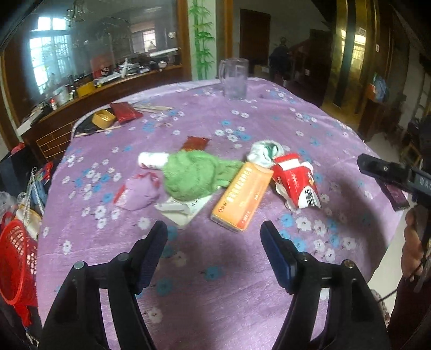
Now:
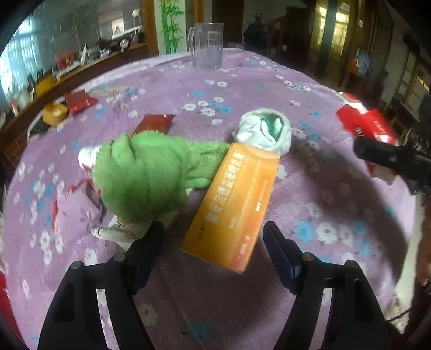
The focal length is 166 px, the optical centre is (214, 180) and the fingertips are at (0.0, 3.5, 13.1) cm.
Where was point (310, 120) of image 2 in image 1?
[309, 148]
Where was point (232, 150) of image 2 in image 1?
[245, 166]
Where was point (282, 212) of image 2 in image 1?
[273, 206]
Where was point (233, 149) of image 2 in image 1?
[246, 165]
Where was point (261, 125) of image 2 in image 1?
[264, 150]
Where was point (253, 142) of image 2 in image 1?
[257, 161]
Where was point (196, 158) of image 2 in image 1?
[223, 169]
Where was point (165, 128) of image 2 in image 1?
[203, 147]
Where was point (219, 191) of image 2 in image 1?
[235, 186]
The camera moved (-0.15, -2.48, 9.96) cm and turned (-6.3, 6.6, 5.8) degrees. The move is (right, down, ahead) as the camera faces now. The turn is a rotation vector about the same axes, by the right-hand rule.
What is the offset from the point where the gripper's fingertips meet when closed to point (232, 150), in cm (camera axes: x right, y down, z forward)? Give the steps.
Same point in image 1: (245, 166)
Lens distortion: small
With the camera's turn undone = (245, 166) rotated by (6.3, -6.6, -5.8) degrees = (223, 146)
Disparity in x = 223 − 232 = -9 px, too small to triangulate
Estimated depth ≈ 14.4 cm
Right of the camera = (x − centre x) × depth ÷ focal length = (232 − 214) × 14.4 ÷ 166 = 1.6 cm
Down from the camera = (y − centre y) × depth ÷ focal length = (150 − 180) × 14.4 ÷ 166 = -2.6 cm
Offset = (right, down, depth) − fingertips = (1.6, -2.6, 14.4) − (0.0, 3.5, 13.1) = (1.6, -6.1, 1.3) cm
Between the fingers? no
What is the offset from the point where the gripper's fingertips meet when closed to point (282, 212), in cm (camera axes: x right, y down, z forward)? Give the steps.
Same point in image 1: (273, 206)
Lens distortion: small
With the camera's turn undone = (273, 206) rotated by (6.3, -6.6, -5.8) degrees = (253, 182)
Disparity in y = 182 − 212 = -30 px
Pixels from centre = 182 − 180 = 2 px
Depth = (focal length × move down − pixels from centre × move ahead) ÷ disparity = (166 × (-2.48) − 2 × 9.96) ÷ (-30) = (-411.68 − 19.92) ÷ (-30) = -431.6 ÷ (-30) = 14.4 cm
Right of the camera ≈ 6.3 cm
Down from the camera ≈ 3.1 cm
Offset = (right, down, depth) − fingertips = (6.3, 3.1, 14.4) − (0.0, 3.5, 13.1) = (6.3, -0.4, 1.3) cm
Between the fingers? no
